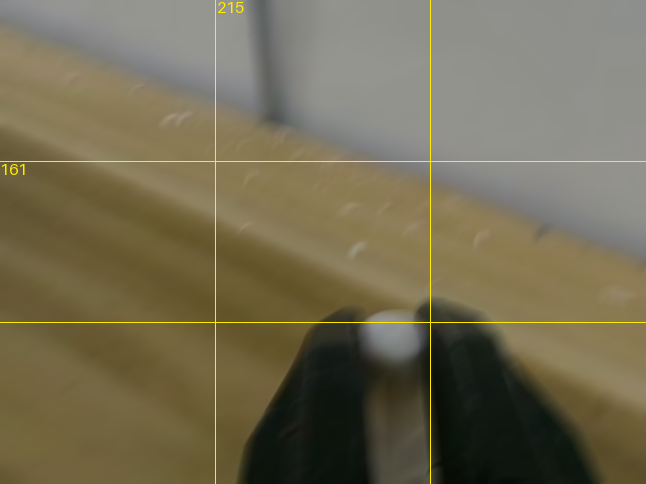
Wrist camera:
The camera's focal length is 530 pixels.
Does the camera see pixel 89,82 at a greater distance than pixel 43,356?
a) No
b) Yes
b

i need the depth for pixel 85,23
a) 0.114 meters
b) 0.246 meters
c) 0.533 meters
b

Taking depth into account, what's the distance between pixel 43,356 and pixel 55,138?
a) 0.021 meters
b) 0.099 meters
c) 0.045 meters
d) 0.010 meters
b

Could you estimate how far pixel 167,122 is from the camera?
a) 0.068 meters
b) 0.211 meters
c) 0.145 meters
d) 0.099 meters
b

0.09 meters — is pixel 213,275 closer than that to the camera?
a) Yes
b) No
b

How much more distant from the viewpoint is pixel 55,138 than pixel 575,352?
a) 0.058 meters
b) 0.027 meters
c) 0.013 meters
a

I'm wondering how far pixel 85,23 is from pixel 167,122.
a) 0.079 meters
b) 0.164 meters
a

